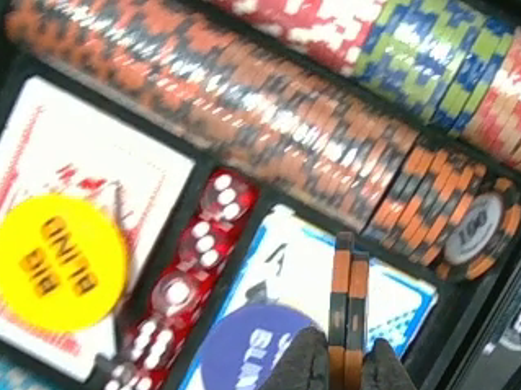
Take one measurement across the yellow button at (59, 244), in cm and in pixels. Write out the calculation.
True size: about 4.6 cm
Edges: (59, 196), (59, 330)
Size in the image = 330 - 196 = 134 px
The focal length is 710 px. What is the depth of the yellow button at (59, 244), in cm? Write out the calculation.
Depth = focal length * true size / size in the image = 710 * 4.6 / 134 = 24.4 cm
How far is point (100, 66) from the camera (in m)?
0.226
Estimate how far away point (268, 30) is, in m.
0.233
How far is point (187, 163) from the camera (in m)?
0.248
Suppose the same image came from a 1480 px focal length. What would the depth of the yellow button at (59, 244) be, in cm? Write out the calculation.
Depth = focal length * true size / size in the image = 1480 * 4.6 / 134 = 50.8 cm
